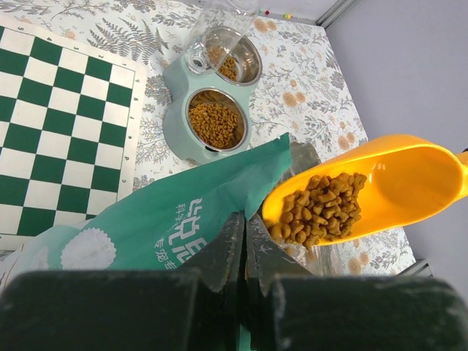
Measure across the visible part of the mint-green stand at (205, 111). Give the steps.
Real size: about 14.6 cm
Edges: (169, 107), (250, 117)
Apparent size = sqrt((250 - 169)^2 + (117 - 107)^2) = 82 px
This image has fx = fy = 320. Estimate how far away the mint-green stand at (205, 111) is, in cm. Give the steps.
Depth = focal length * real size / apparent size = 320 * 14.6 / 82 = 57.0 cm
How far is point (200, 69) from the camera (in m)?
0.551
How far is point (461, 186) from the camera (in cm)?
18.6
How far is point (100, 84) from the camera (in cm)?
50.5
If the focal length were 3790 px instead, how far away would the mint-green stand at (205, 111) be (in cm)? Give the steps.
Depth = focal length * real size / apparent size = 3790 * 14.6 / 82 = 674.8 cm
